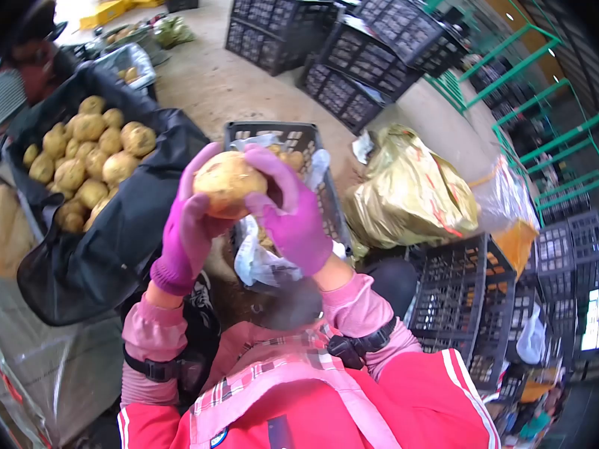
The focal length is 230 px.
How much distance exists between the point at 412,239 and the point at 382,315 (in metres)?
0.481

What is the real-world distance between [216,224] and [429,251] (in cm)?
77.5

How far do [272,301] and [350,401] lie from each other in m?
0.631

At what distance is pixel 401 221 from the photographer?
635mm

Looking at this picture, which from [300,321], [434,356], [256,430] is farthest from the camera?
[300,321]

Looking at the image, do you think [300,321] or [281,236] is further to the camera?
[300,321]

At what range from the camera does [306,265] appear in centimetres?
26.4

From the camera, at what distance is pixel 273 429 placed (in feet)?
0.555

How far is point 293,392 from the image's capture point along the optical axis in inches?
7.38

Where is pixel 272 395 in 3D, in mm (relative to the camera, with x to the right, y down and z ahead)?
(-27, 171, 183)

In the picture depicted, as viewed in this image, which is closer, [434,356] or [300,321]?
[434,356]

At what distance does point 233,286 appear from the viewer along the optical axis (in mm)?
789

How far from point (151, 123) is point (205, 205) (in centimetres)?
29.5

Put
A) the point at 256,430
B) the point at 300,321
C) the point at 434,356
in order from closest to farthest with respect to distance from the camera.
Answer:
the point at 256,430, the point at 434,356, the point at 300,321

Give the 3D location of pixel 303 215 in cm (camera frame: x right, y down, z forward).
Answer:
(0.5, -1.0, 25.6)

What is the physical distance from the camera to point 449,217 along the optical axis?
0.510 meters

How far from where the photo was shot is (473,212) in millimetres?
526

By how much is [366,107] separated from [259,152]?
3.495 ft

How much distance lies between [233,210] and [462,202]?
0.680 meters

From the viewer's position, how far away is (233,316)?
0.786 meters

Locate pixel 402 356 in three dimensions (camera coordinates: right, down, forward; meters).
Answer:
(0.144, 0.179, 0.255)

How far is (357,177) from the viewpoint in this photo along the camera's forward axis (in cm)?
114.3
